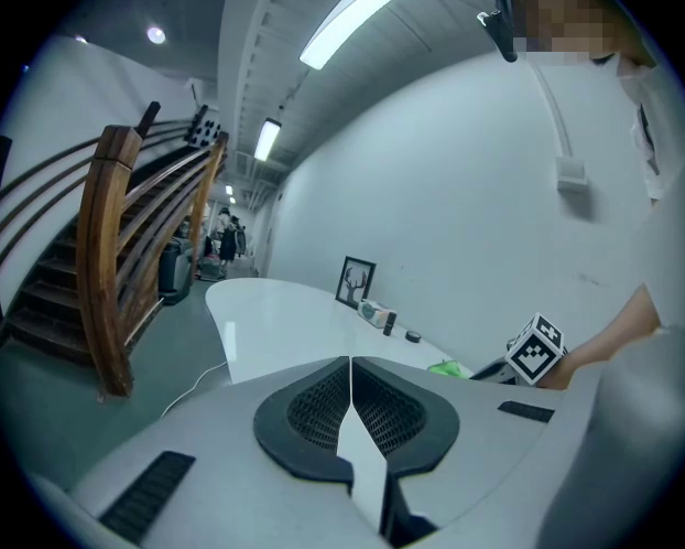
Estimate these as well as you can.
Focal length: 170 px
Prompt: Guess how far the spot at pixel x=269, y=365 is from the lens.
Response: 25 cm

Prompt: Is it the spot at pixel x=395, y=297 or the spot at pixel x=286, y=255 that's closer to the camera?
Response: the spot at pixel x=395, y=297

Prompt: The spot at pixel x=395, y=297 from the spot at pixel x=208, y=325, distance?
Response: 171 cm

